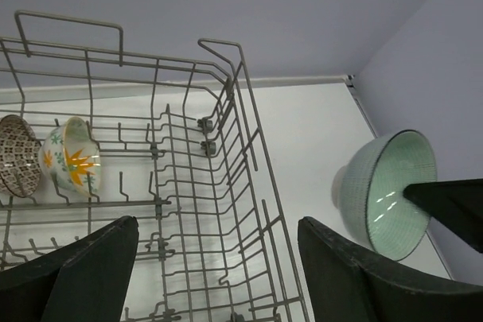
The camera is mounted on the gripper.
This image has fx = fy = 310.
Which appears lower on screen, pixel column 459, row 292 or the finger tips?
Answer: pixel column 459, row 292
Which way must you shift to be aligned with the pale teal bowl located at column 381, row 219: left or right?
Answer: right
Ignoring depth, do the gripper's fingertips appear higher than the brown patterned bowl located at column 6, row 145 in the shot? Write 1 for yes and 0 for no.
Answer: 0
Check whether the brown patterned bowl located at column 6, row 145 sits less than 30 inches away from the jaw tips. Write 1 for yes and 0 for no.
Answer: 1
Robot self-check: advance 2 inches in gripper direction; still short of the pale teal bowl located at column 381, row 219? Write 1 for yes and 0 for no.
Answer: 1
